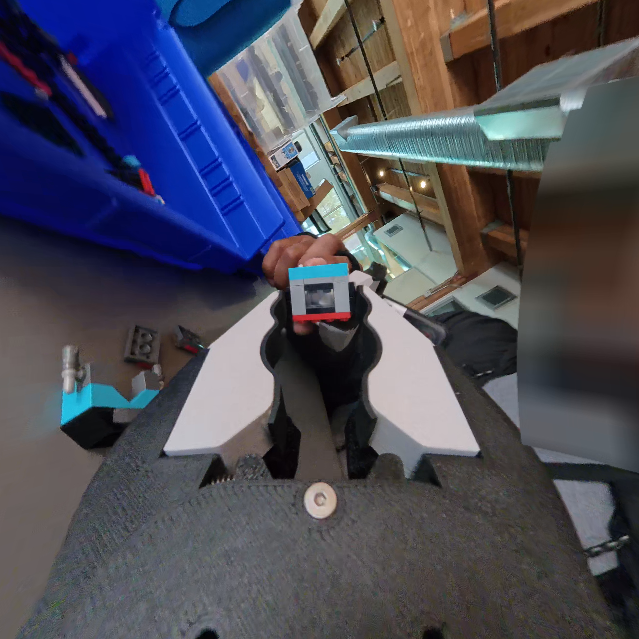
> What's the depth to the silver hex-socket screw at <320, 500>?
5.3 cm
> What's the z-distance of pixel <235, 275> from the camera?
37.1 cm
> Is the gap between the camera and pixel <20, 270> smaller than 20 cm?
yes
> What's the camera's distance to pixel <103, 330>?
14.3 cm
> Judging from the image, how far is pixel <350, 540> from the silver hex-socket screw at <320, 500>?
0.9 cm
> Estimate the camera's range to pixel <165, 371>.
16.5 cm
